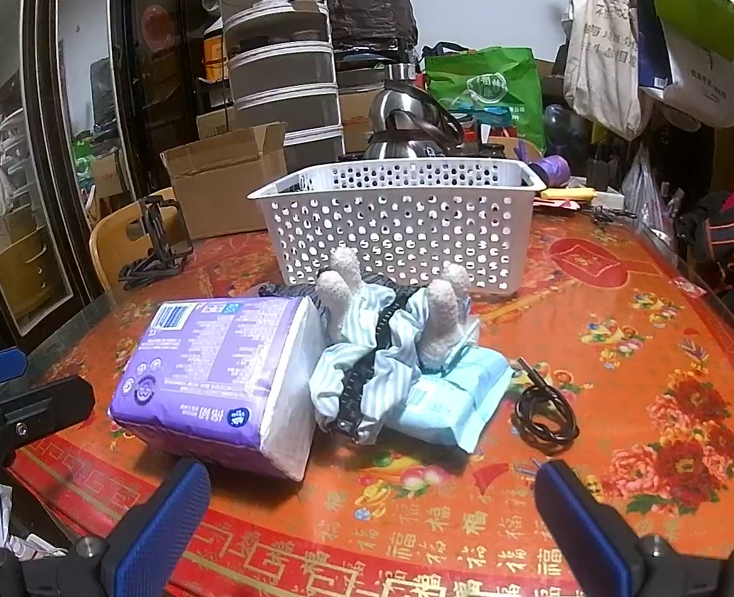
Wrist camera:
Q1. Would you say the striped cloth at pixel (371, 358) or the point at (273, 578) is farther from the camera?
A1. The striped cloth at pixel (371, 358)

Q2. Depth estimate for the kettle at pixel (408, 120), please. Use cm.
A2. Approximately 58.9 centimetres

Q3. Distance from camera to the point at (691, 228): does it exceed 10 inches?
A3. Yes

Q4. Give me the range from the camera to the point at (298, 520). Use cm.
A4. Approximately 19.4 centimetres

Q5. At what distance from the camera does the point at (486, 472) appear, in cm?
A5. Approximately 21.1 centimetres

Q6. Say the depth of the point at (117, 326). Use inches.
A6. Approximately 17.7 inches

